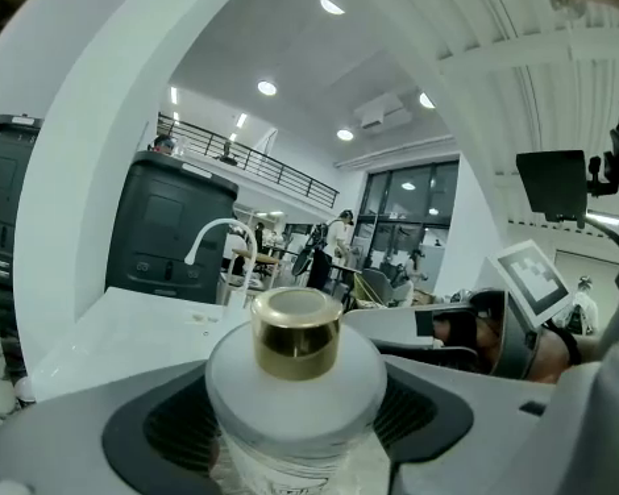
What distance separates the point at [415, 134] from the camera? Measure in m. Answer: 4.78
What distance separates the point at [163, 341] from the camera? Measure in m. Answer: 0.40
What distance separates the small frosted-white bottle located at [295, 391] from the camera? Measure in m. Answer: 0.07
